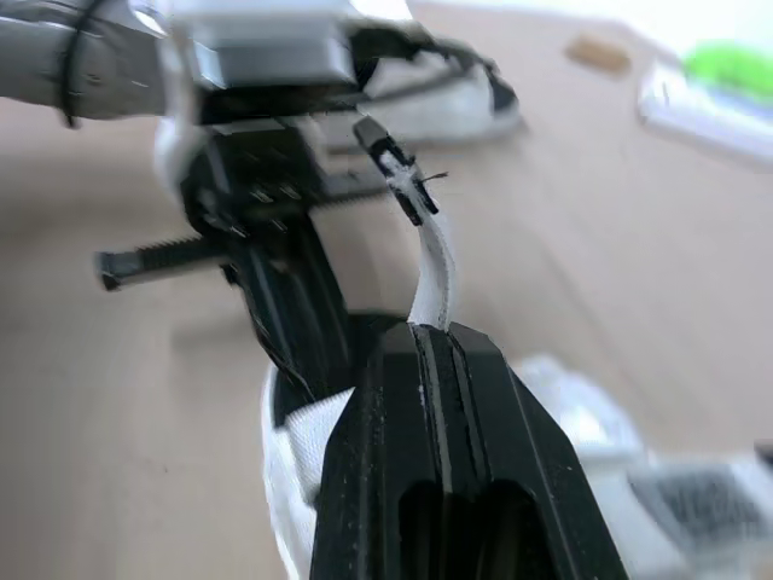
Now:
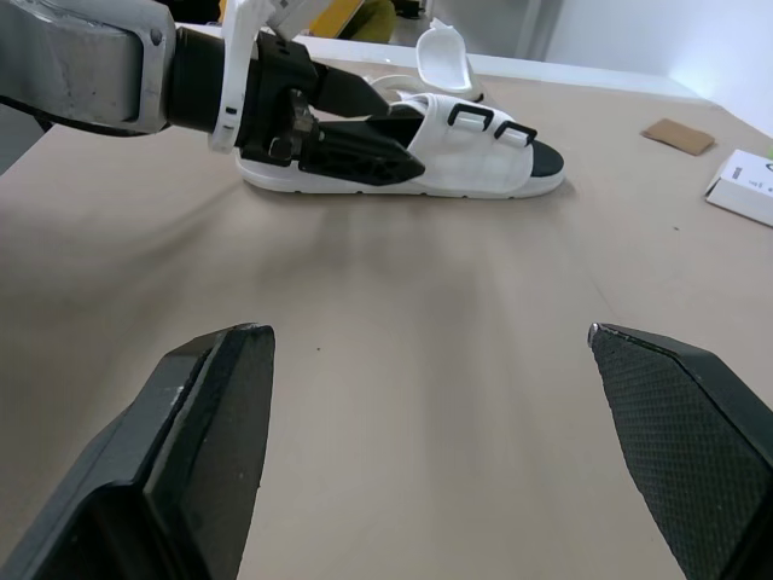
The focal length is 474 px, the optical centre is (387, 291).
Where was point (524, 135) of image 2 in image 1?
[483, 74]
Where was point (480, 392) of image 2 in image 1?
[512, 355]
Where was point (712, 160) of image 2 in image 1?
[631, 74]
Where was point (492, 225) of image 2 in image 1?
[463, 172]
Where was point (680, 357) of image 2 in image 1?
on the gripper
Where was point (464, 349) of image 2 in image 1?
[482, 313]
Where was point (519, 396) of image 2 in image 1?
[548, 351]
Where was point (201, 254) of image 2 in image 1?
hidden
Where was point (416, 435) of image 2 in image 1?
hidden
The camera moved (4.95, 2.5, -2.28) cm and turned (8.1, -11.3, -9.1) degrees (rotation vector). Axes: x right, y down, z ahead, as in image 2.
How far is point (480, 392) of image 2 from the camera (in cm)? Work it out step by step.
Same point in image 1: (512, 355)
Lens distortion: small
With the camera's turn undone = (512, 355) rotated by (-8.1, 11.3, 9.1) degrees = (606, 462)
Disparity in x = 606 - 480 = 126 px
Pixels from centre = 606 - 387 = 219 px
Depth = (focal length * move right - pixels from centre * move ahead) / disparity = (474 * 4.95 - 219 * (-2.28)) / 126 = (2346.3 - (-499.32)) / 126 = 2845.62 / 126 = 22.6 cm
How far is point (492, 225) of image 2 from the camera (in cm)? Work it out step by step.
Same point in image 1: (463, 172)
Lens distortion: small
With the camera's turn undone = (463, 172) rotated by (-8.1, 11.3, 9.1) degrees = (574, 258)
Disparity in x = 574 - 492 = 82 px
Pixels from centre = 574 - 387 = 187 px
Depth = (focal length * move right - pixels from centre * move ahead) / disparity = (474 * 4.95 - 187 * (-2.28)) / 82 = (2346.3 - (-426.36)) / 82 = 2772.66 / 82 = 33.8 cm
